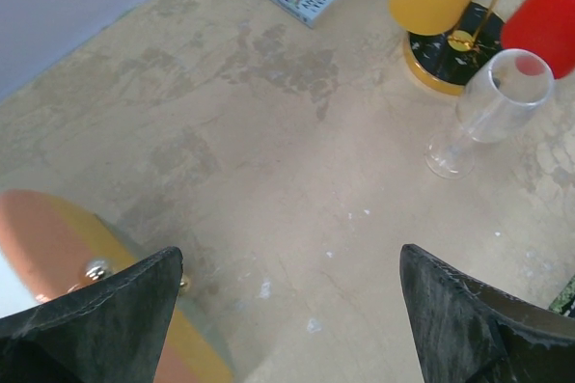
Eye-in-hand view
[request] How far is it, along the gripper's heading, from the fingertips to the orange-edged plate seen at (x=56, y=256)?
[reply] Ignoring sideways offset, the orange-edged plate seen at (x=56, y=256) is ahead of the fingertips along the gripper's pointing direction by 5 centimeters.
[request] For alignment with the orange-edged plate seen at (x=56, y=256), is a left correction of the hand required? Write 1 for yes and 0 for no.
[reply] 1
